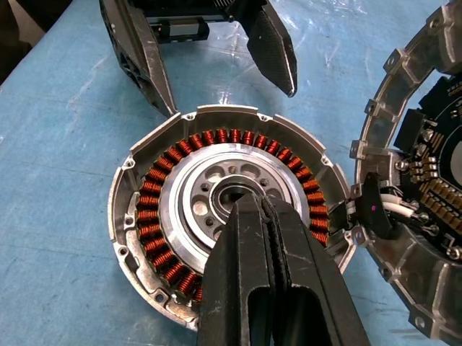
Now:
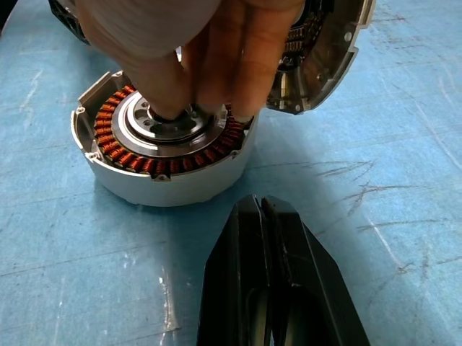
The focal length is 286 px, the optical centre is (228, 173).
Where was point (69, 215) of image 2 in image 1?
[78, 286]
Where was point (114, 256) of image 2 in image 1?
out of view
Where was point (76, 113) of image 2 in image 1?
[123, 169]
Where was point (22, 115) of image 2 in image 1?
[67, 115]
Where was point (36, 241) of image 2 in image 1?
[30, 312]
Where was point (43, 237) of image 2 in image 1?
[40, 308]
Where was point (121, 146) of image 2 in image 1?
[164, 230]
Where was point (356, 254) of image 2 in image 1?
out of view
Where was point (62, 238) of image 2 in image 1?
[60, 319]
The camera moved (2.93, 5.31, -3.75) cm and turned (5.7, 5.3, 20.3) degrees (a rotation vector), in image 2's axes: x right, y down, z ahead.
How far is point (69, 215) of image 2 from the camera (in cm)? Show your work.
In image 1: (78, 286)
Lens distortion: small
Without the rotation = (78, 286) rotated by (-5.7, -5.3, -20.3) degrees = (94, 382)
Parallax in y = 382 - 215 = 167 px
Pixels from centre = 382 - 173 = 209 px
Depth = (focal length × move down - pixels from centre × move ahead) / parallax = (286 × 5.31 - 209 × (-3.75)) / 167 = (1518.66 - (-783.75)) / 167 = 2302.41 / 167 = 13.8 cm
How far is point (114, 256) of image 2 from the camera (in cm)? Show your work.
In image 1: out of view, so can't triangulate
Depth by eye ≈ 12.5 cm
